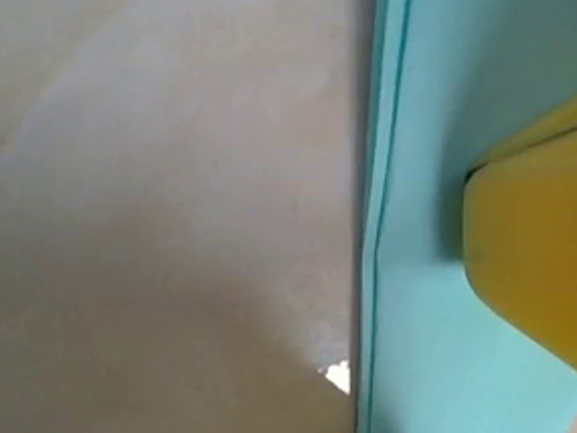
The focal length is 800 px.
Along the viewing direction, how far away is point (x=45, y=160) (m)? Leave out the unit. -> 0.072
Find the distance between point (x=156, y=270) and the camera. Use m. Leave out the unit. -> 0.079
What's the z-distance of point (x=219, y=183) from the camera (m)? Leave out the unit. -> 0.081
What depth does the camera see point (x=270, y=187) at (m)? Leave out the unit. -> 0.083
